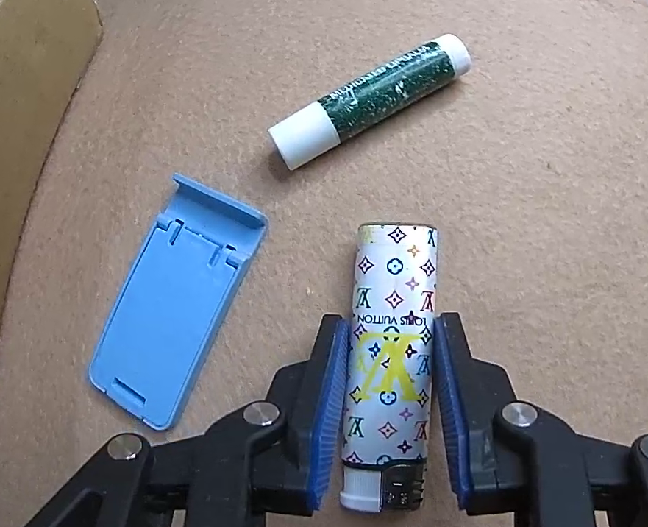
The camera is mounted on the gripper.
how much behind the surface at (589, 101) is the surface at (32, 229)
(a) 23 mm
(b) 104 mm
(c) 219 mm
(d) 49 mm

a

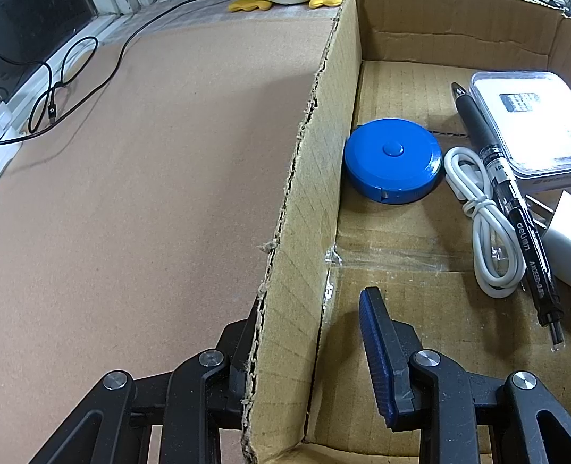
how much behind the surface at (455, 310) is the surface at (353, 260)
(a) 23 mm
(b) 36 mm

a

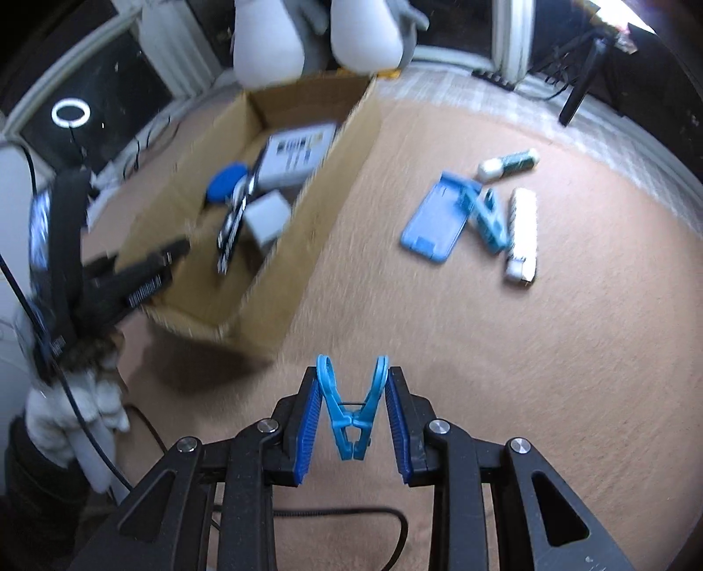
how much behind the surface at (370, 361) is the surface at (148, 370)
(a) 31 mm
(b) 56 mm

a

